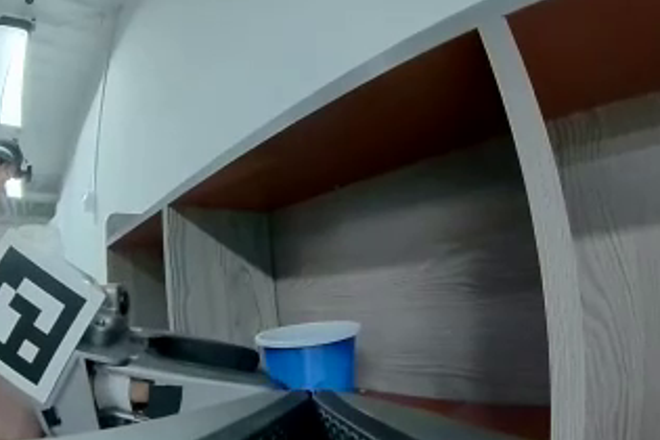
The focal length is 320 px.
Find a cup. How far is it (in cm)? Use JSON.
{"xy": [309, 353], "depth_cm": 19.1}
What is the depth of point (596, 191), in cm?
17.0
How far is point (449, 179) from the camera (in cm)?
24.4
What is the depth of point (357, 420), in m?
0.08
